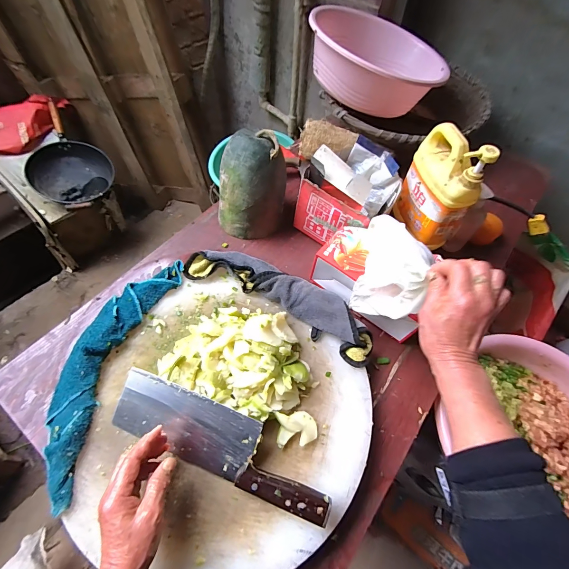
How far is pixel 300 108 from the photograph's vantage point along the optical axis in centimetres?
125.8

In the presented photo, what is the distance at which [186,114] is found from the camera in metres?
1.420

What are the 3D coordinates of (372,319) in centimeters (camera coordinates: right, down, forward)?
(16.9, 6.7, 61.2)

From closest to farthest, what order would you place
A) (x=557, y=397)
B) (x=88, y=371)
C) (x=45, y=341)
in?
(x=88, y=371) < (x=45, y=341) < (x=557, y=397)

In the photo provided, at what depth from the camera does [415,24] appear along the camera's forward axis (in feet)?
3.209

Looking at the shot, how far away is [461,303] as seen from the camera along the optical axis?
33.8cm

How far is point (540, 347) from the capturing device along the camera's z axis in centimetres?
64.2

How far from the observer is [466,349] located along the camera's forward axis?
342mm

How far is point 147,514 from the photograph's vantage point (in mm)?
337

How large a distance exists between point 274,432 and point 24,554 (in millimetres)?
1037

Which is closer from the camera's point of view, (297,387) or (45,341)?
(297,387)

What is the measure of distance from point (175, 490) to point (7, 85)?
2.320m

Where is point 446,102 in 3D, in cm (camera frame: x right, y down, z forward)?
(45.3, -51.1, 88.8)

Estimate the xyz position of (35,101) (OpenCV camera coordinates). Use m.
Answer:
(-1.222, -0.900, 1.556)

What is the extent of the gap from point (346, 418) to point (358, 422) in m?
0.018

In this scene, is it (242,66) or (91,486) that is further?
(242,66)

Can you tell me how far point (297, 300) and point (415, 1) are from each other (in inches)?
40.17

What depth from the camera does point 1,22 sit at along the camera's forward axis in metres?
1.376

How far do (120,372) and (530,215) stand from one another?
0.945 metres

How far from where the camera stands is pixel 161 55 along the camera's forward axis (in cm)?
121.7

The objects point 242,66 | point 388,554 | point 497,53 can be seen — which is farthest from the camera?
point 242,66
